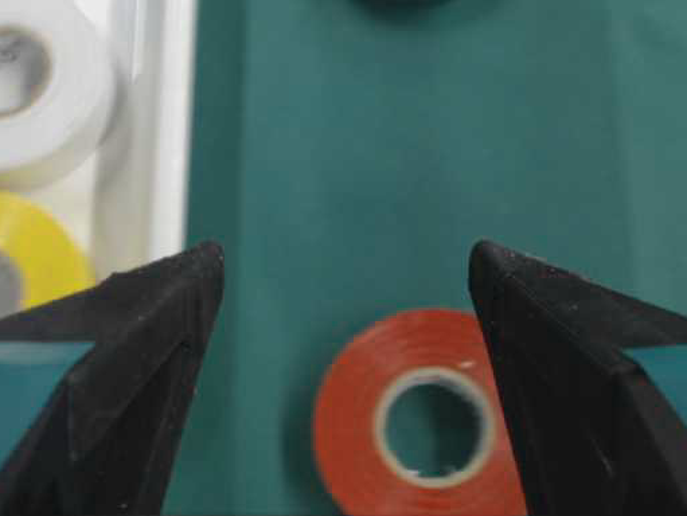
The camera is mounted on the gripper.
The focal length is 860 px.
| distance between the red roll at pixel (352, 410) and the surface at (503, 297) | 12.8 centimetres |
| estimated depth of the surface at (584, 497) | 12.2 centimetres |
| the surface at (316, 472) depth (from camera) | 28.0 centimetres |
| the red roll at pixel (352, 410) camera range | 26.7 centimetres |
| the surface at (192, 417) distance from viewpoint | 28.5 centimetres |
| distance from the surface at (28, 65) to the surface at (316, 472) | 18.6 centimetres |
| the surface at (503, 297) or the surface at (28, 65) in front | The surface at (503, 297) |
